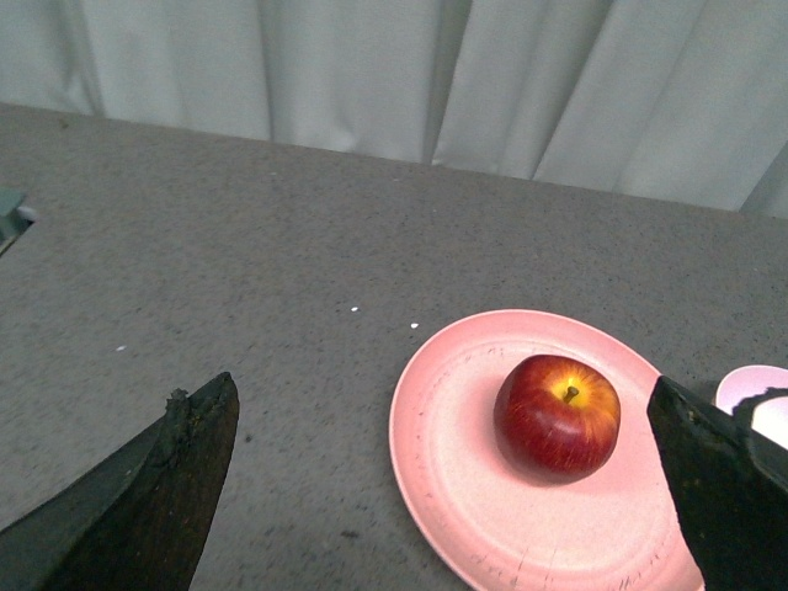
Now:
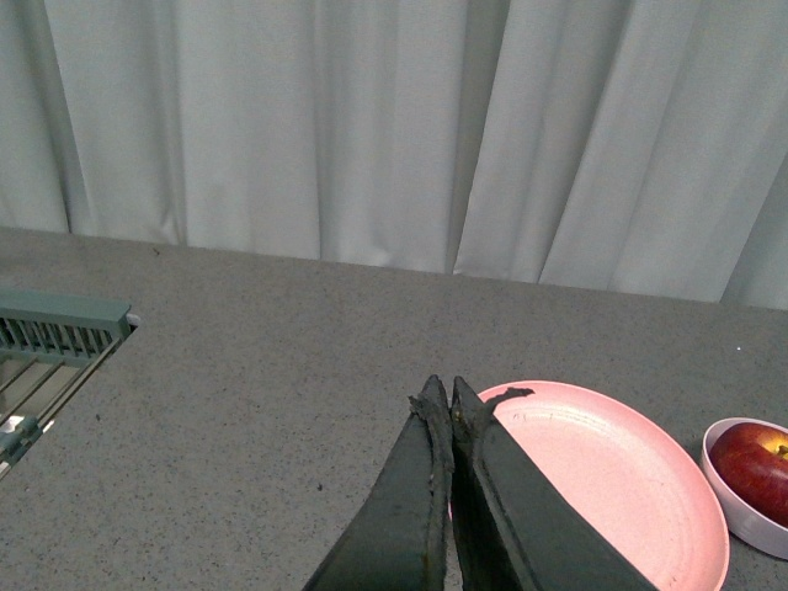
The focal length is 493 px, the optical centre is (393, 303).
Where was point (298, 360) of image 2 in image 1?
[233, 271]
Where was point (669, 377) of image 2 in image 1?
[673, 303]
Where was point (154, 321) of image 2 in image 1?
[54, 218]
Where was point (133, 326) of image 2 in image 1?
[29, 222]
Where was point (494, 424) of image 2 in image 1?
on the gripper
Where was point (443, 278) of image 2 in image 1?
[419, 170]
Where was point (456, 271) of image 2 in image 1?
[435, 161]
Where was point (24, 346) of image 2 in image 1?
out of view
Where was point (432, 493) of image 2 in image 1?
on the gripper
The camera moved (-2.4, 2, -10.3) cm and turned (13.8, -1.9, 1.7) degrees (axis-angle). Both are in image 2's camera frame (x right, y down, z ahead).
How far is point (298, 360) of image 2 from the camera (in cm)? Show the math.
Match in image 1: (233, 271)
Lens distortion: small
Without the rotation = (233, 271) rotated by (-13.8, 1.9, -1.7) degrees = (250, 395)
Parallax in x = 250 − 298 = -48 px
Pixels from centre = 250 − 393 = -143 px
Depth = (focal length × move right − pixels from centre × move ahead) / parallax = (493 × (-2.4) − (-143) × (-10.3)) / (-48) = (-1183.2 − 1472.9) / (-48) = -2656.1 / (-48) = 55.3 cm
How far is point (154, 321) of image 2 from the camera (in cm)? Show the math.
Match in image 1: (54, 218)
Lens distortion: small
Without the rotation = (54, 218) rotated by (-13.8, 1.9, -1.7) degrees = (80, 348)
Parallax in x = 80 − 154 = -74 px
Pixels from centre = 80 − 393 = -313 px
Depth = (focal length × move right − pixels from centre × move ahead) / parallax = (493 × (-2.4) − (-313) × (-10.3)) / (-74) = (-1183.2 − 3223.9) / (-74) = -4407.1 / (-74) = 59.6 cm
